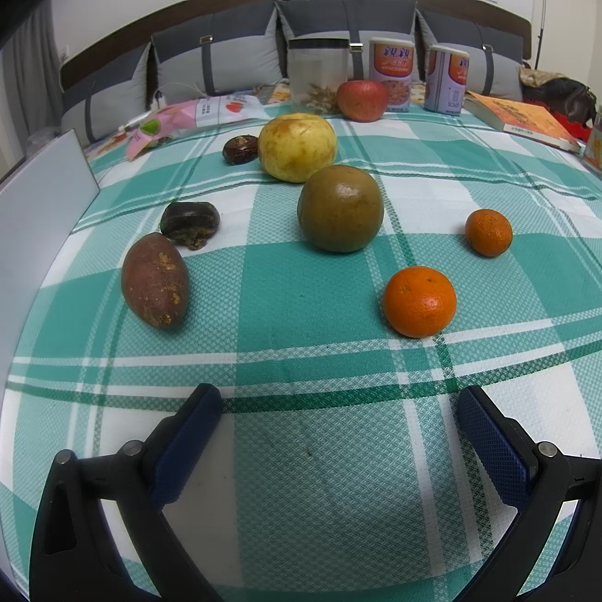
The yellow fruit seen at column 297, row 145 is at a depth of 0.176 m.
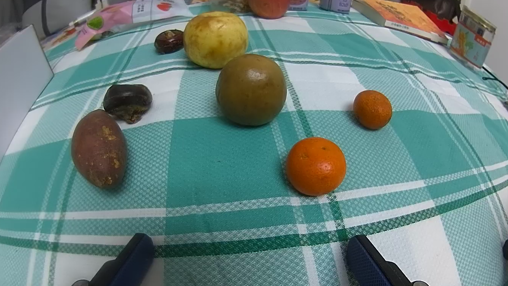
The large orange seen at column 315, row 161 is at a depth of 0.114 m.
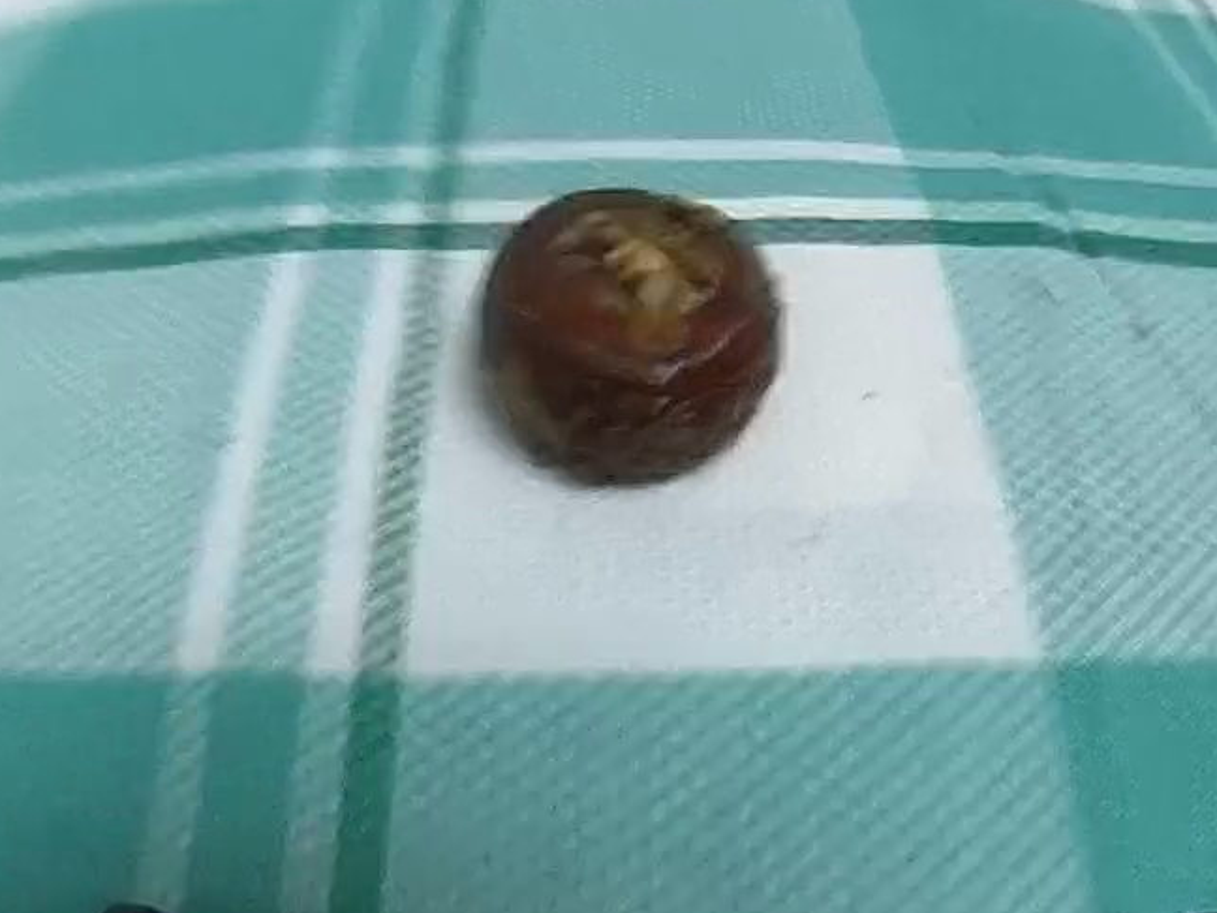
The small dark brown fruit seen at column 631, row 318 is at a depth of 0.137 m.
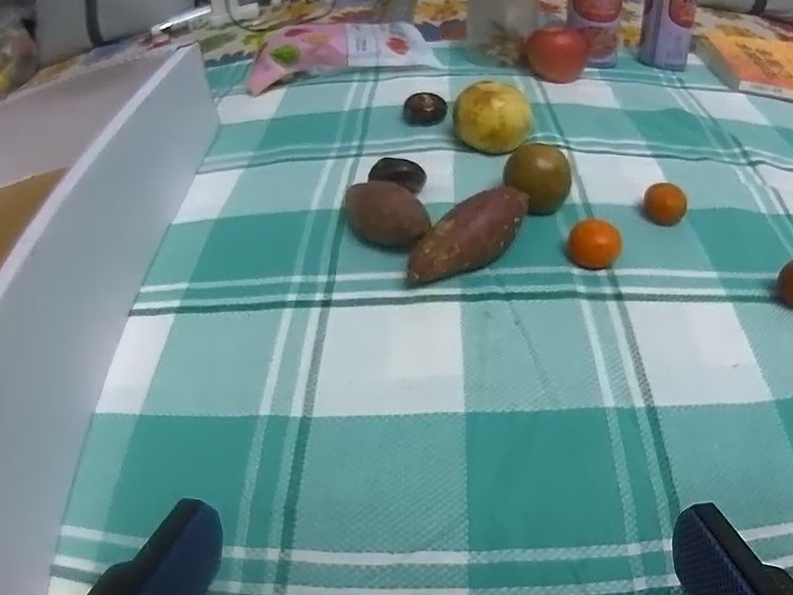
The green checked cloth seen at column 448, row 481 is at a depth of 0.243 m.
